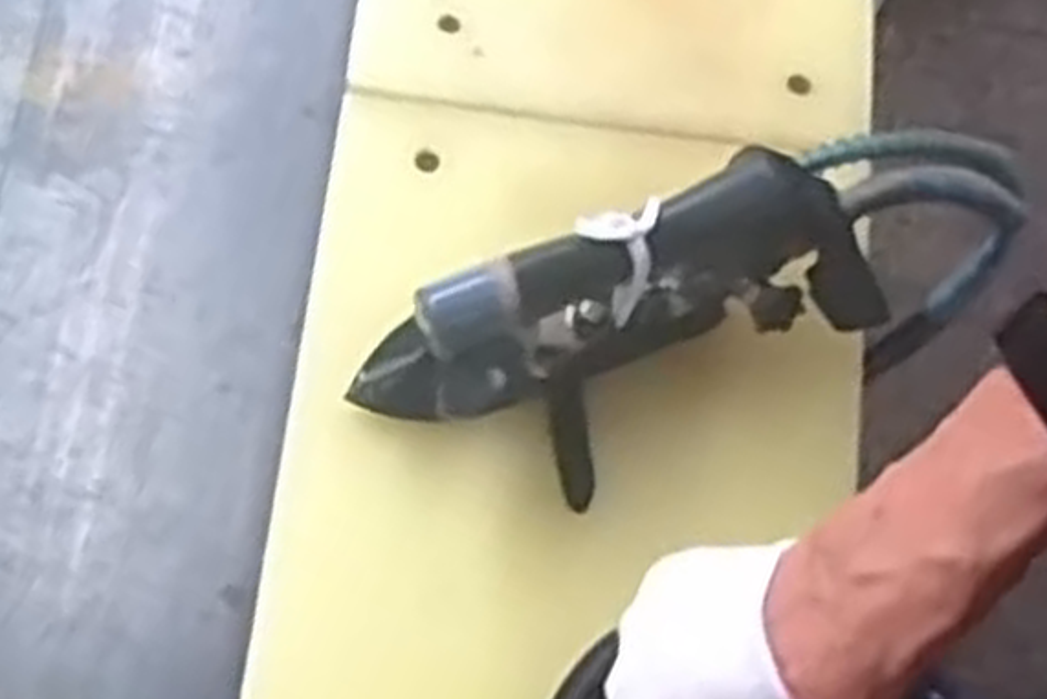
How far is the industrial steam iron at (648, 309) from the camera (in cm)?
62.5
